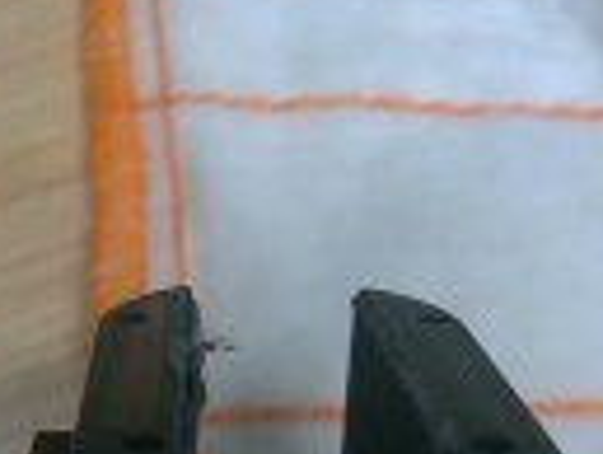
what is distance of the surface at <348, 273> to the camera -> 13.5 cm
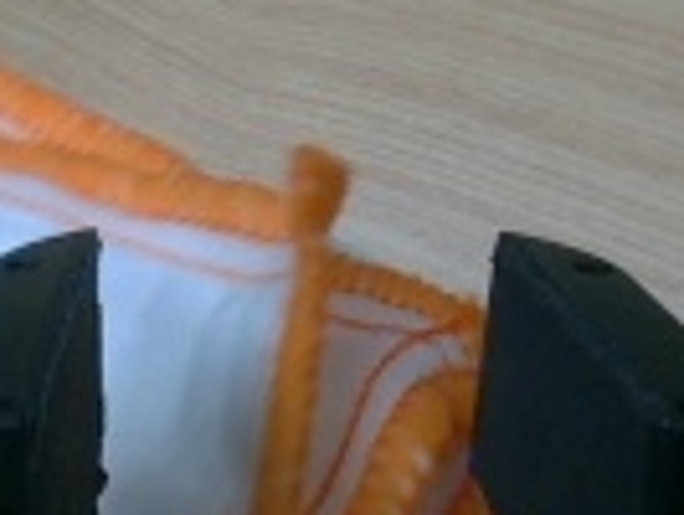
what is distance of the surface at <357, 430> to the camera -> 13.1 cm
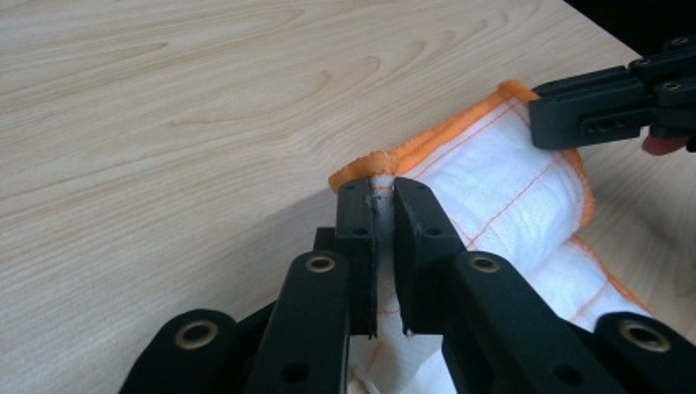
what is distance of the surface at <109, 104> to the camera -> 17.4 cm
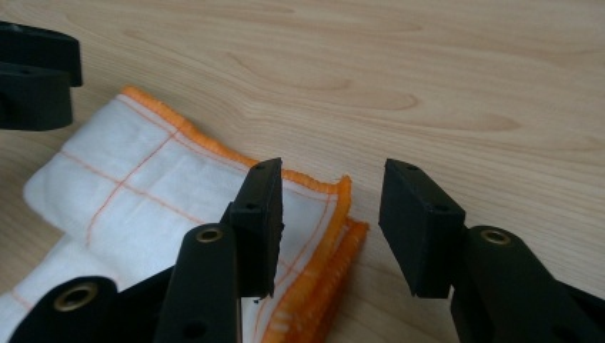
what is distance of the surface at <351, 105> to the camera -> 18.3 cm
